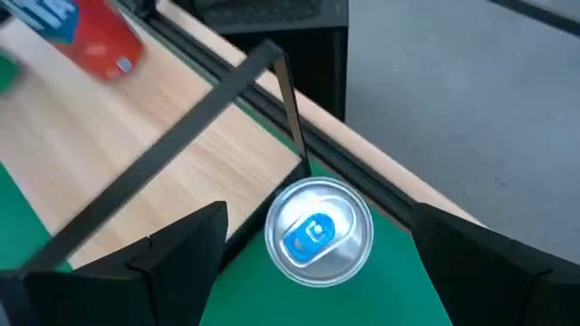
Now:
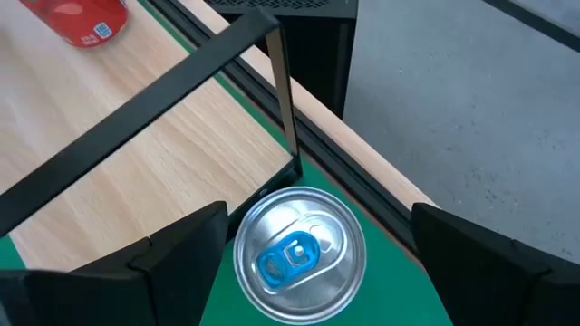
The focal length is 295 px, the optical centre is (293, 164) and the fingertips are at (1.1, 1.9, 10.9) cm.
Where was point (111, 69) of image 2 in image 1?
[134, 97]
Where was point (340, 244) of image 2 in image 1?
[351, 221]
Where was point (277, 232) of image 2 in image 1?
[299, 215]
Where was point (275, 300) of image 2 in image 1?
[302, 270]
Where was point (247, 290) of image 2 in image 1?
[279, 264]
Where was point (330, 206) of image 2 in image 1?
[340, 191]
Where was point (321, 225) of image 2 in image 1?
[334, 207]
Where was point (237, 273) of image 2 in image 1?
[270, 251]
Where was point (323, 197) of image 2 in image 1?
[334, 185]
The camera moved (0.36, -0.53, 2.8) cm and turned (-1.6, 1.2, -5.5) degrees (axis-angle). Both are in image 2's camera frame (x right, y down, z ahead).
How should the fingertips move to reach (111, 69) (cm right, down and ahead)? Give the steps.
Same point in image 1: (134, 97)
Lens distortion: small
Corrected for the turn = (134, 97) rotated by (1.6, -1.2, 5.5) degrees = (132, 72)
Shift in x = 132 - 111 = 21 px
Pixels from centre = 132 - 293 = -161 px
Depth = (focal length * move right - pixels from centre * move ahead) / shift = (295 * 0.36 - (-161) * 2.8) / 21 = (106.2 - (-450.8)) / 21 = 557 / 21 = 26.5 cm
Right of the camera ≈ -16.5 cm
Down from the camera ≈ -8.7 cm
Offset = (right, down, depth) - fingertips = (-16.5, -8.7, 26.5) - (1.1, 1.9, 10.9) = (-17.6, -10.6, 15.6) cm
Is that point where the fingertips would close? no
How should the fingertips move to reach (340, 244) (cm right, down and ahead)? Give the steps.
Same point in image 1: (351, 221)
Lens distortion: small
Corrected for the turn = (351, 221) rotated by (1.6, -1.2, 5.5) degrees = (339, 217)
Shift in y = 217 - 244 = -27 px
Pixels from centre = 217 - 164 = 53 px
Depth = (focal length * move down - pixels from centre * move ahead) / shift = (295 * (-0.53) - 53 * 2.8) / (-27) = (-156.35 - 148.4) / (-27) = -304.75 / (-27) = 11.3 cm
Right of the camera = (x - centre x) * depth / focal length = (340 - 293) * 11.3 / 295 = 1.8 cm
Down from the camera = (y - centre y) * depth / focal length = (244 - 164) * 11.3 / 295 = 3.1 cm
Offset = (right, down, depth) - fingertips = (1.8, 3.1, 11.3) - (1.1, 1.9, 10.9) = (0.7, 1.2, 0.4) cm
Is that point where the fingertips would close? maybe
